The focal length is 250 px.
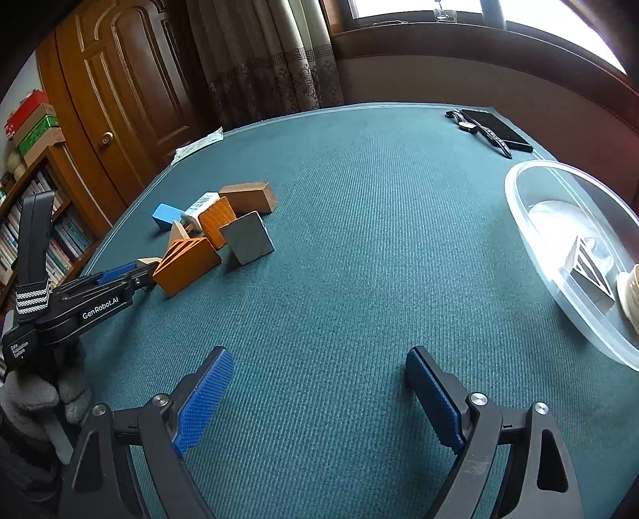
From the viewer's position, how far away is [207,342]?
15.2 centimetres

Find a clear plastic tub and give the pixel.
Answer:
(531, 224)

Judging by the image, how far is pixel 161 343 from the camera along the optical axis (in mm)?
159

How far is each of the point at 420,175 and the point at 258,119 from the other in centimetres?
93.7

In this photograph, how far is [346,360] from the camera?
0.416 ft

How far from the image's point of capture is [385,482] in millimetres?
83

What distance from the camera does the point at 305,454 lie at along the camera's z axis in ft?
0.33

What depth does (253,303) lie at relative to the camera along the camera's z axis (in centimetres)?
16.4

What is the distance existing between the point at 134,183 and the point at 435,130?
1253 mm

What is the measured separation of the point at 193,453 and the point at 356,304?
0.14m

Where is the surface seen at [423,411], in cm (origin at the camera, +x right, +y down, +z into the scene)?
(5.0, 6.4, 10.1)

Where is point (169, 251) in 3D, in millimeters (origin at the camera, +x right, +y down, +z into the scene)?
(-128, -25, 179)

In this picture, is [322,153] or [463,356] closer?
[463,356]

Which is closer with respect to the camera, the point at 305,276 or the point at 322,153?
the point at 305,276

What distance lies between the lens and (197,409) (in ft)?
0.25

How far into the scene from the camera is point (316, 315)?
0.15m

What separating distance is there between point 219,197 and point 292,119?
0.33 metres

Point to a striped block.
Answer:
(591, 268)

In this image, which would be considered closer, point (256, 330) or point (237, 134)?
point (256, 330)

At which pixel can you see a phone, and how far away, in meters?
(493,125), 0.270 meters
